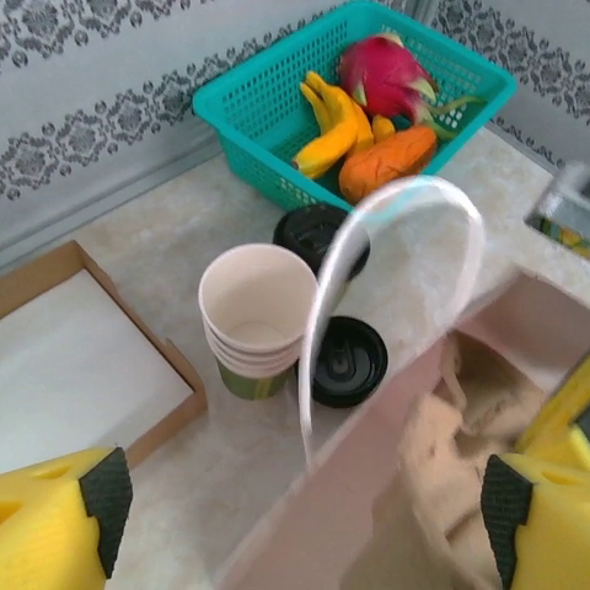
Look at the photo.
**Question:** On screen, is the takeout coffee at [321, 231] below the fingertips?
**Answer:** no

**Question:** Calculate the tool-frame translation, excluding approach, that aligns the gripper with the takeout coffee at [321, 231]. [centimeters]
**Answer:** right 1.3 cm and down 6.4 cm

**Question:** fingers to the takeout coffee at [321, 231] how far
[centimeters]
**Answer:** approx. 35.3 cm

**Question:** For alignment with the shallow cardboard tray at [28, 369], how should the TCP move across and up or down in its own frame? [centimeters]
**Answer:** left 26.1 cm and down 18.6 cm

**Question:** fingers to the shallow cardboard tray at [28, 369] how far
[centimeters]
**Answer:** approx. 44.3 cm

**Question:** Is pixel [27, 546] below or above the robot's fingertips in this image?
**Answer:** below

